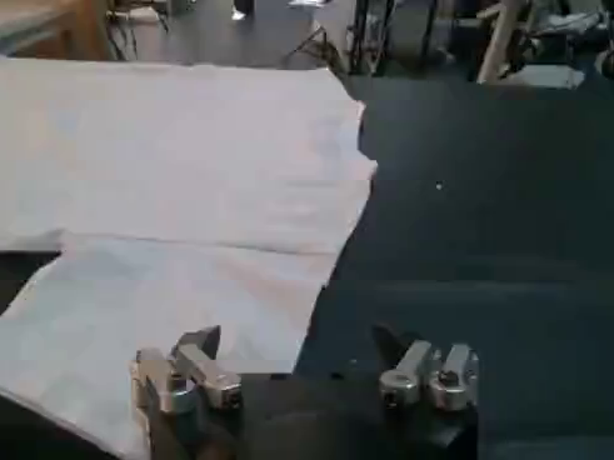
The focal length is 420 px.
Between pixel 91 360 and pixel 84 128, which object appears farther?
pixel 84 128

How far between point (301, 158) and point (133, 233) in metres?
0.20

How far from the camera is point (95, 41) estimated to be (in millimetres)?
1179

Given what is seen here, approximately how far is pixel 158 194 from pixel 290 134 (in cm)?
18.7

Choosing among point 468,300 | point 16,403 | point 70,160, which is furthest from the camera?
point 70,160

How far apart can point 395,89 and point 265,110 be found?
8.57 inches

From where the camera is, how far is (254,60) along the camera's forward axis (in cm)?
362.7

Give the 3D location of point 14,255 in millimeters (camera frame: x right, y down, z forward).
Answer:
(-230, 20, 308)

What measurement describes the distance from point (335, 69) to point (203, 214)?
10.818ft

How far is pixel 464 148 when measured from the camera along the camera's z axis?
491 millimetres

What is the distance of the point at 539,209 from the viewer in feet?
1.30

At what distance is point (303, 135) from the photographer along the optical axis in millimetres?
498

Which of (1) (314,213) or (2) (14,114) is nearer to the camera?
(1) (314,213)

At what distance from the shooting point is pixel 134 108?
0.54m

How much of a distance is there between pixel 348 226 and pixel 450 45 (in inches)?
161.23

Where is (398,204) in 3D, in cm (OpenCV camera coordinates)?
(8.4, -2.4, 39.3)

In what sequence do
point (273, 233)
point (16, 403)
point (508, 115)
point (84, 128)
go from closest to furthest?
point (16, 403)
point (273, 233)
point (84, 128)
point (508, 115)

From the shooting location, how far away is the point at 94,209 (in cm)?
35.4

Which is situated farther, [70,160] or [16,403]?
[70,160]

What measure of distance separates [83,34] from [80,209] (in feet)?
3.73

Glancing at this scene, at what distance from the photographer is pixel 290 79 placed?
656mm

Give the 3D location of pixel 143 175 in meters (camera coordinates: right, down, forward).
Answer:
(-0.164, -0.054, 0.405)

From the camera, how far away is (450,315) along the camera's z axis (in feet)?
0.94
